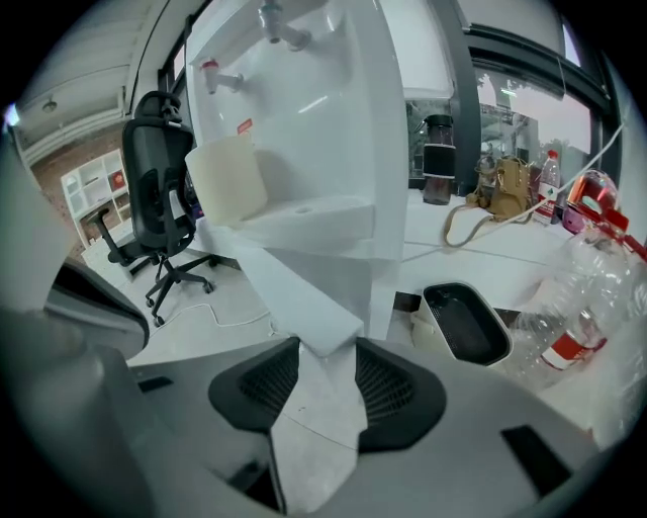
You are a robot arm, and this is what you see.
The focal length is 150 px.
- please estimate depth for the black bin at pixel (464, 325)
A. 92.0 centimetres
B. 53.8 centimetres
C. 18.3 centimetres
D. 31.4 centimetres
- D
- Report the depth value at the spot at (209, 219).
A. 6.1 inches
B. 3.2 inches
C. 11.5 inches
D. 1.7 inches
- A
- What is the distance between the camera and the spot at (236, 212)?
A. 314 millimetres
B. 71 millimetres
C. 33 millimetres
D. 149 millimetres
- D
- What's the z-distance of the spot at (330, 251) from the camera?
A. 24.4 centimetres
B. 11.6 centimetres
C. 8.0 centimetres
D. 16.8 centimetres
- D
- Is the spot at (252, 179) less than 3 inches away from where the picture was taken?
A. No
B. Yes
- A
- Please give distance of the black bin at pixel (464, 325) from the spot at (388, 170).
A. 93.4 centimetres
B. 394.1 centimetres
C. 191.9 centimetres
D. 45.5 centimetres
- D
